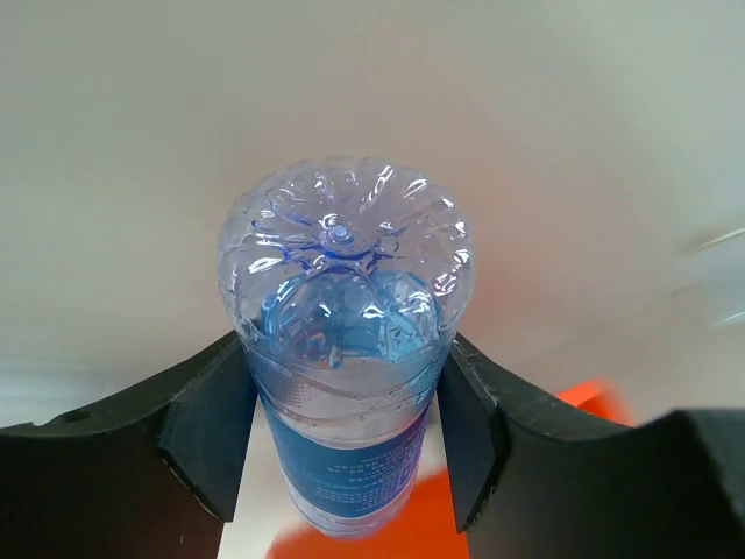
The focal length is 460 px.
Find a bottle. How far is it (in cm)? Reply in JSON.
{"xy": [347, 276], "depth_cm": 11.0}
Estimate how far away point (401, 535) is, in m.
0.414
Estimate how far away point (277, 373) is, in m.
0.111
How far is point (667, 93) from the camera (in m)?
0.388
